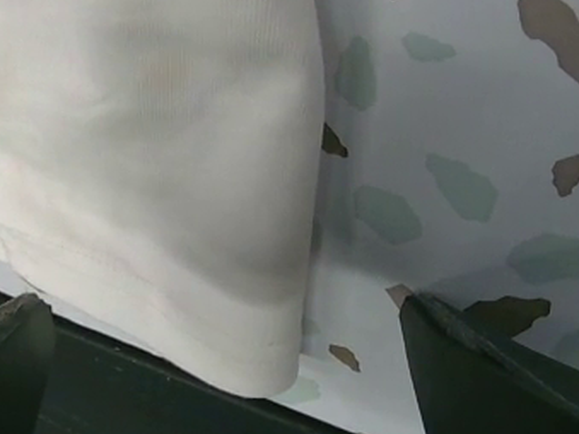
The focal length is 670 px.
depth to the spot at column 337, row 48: 12.1 cm.
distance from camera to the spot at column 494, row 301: 14.3 cm.
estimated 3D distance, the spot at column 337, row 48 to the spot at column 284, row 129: 1.8 cm.
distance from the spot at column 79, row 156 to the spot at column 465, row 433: 10.0 cm.
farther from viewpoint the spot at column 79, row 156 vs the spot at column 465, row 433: The spot at column 79, row 156.
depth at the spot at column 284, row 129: 12.8 cm.
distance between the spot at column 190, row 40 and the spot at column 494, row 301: 8.1 cm.
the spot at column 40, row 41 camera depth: 13.5 cm.
